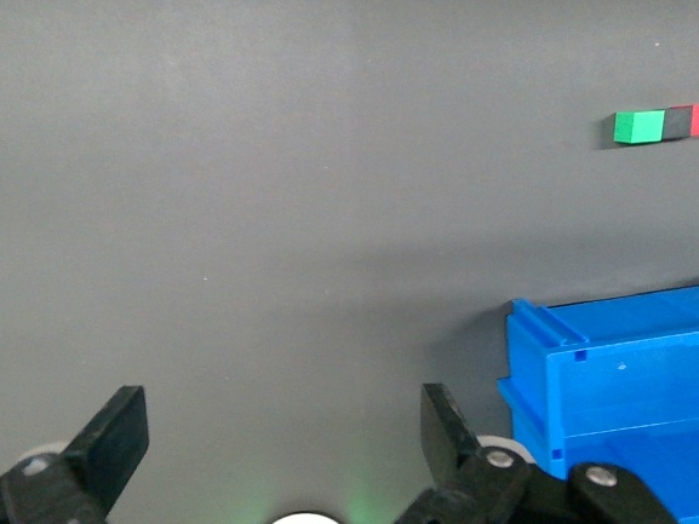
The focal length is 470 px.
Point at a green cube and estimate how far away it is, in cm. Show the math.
Pixel: (643, 125)
Edges: (639, 111), (639, 143)
Span in the image = 143 - 111 = 32 px
Physical span ~ 3.6 cm
Distance = focal length * physical span / span in the image = 470 * 3.6 / 32 = 52.9 cm
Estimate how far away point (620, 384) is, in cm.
65.4
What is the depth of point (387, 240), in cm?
60.2
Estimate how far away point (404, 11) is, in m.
0.54
